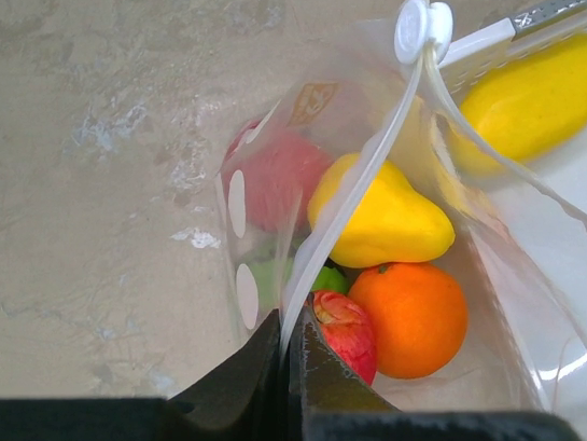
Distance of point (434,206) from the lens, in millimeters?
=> 263 mm, roughly.
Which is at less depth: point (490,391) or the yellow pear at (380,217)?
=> Closer: the yellow pear at (380,217)
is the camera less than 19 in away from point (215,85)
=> Yes
